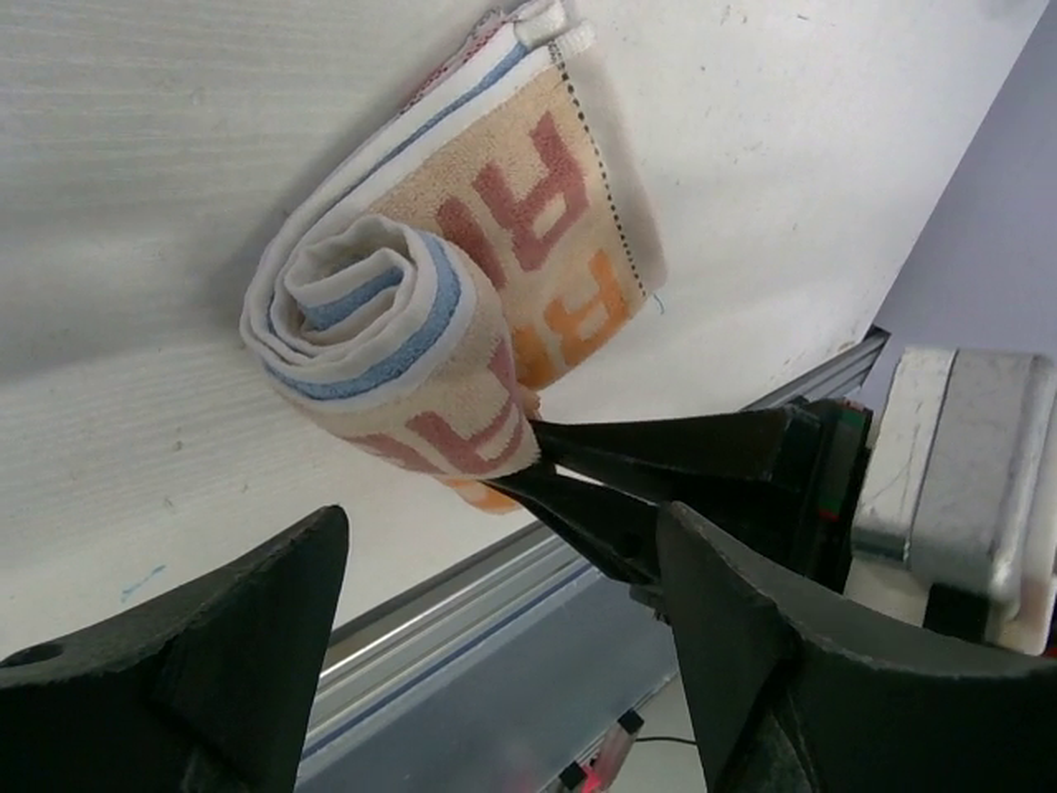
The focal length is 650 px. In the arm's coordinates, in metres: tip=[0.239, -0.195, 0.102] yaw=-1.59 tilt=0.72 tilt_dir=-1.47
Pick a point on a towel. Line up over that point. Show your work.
Towel: at (423, 326)
Where the gripper would land: (415, 423)
Error right in the picture ≈ 0.006 m
Error up in the picture ≈ 0.028 m
Picture right, in the arm's axes = (cos(yaw), sin(yaw)) = (cos(-1.59), sin(-1.59)) = (-0.019, -1.000)
Picture up, in the arm's axes = (-sin(yaw), cos(yaw)) = (1.000, -0.019)
Move = error right × picture right + error up × picture up = 0.006 × (-0.019, -1.000) + 0.028 × (1.000, -0.019) = (0.028, -0.007) m
New position = tip + move = (0.239, -0.195) + (0.028, -0.007) = (0.267, -0.202) m
Distance to move = √(0.028² + (-0.007)²) = 0.029 m
Lined up before moving (within 0.02 m)? 0.029 ≥ 0.02, so no
